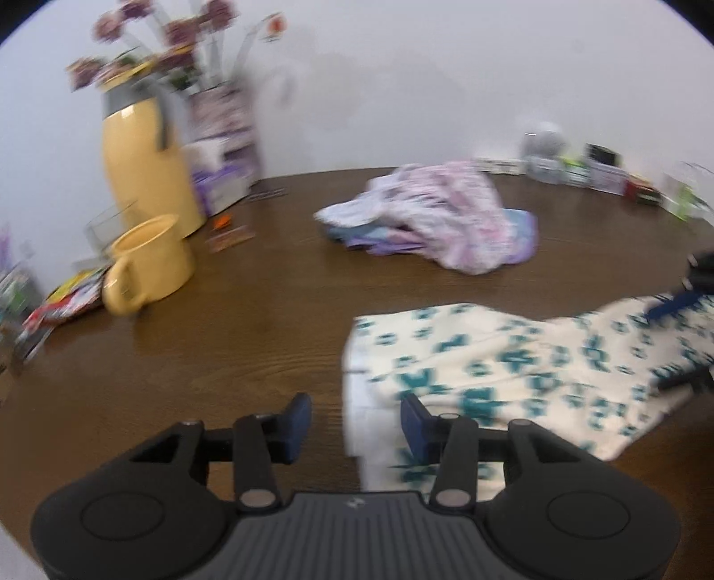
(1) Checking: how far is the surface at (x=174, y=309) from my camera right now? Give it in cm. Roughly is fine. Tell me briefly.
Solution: Roughly 35 cm.
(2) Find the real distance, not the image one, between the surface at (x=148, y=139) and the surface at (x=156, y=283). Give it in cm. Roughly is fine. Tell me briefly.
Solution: About 23 cm apart.
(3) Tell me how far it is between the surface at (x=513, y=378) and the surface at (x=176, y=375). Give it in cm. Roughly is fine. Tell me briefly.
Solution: Around 28 cm, point to point.
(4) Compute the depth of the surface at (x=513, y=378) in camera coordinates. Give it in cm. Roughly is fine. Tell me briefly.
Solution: About 20 cm.
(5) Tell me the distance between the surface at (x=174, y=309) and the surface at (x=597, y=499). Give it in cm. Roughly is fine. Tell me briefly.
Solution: Looks like 40 cm.
